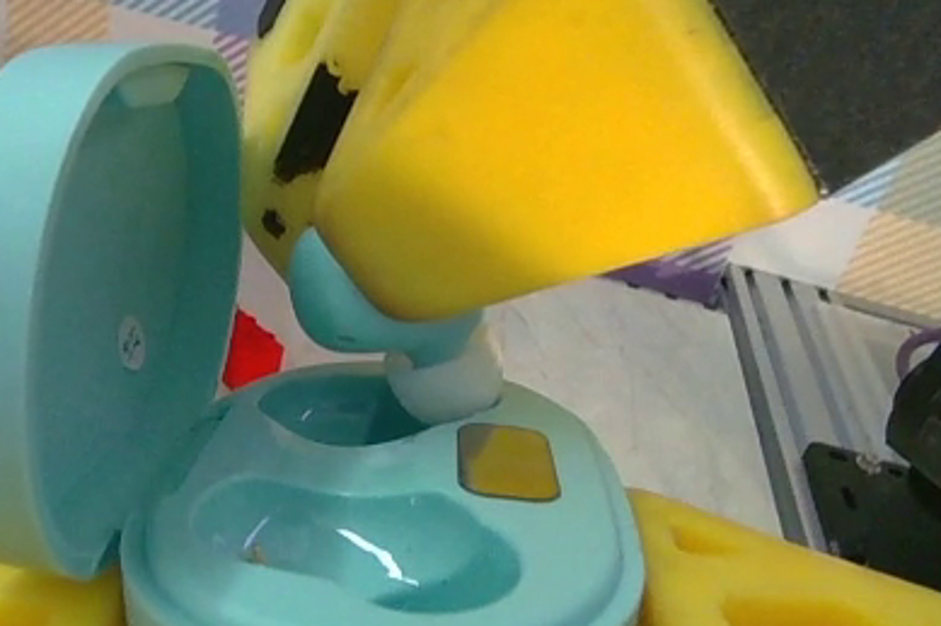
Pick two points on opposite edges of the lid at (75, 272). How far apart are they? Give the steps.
True span ≈ 3.4 cm
Edge pixels: (27, 563), (114, 43)
Span in pixels = √((114 − 27)² + (563 − 43)²) = 527 px
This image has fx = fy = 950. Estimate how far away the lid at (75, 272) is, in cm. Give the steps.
Depth = focal length × true span / span in pixels = 950 × 3.4 / 527 = 6.1 cm
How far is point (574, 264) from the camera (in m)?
0.080
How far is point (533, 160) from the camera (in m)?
0.077
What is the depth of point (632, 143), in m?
0.075
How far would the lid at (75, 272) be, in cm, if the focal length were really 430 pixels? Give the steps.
Depth = focal length × true span / span in pixels = 430 × 3.4 / 527 = 2.8 cm
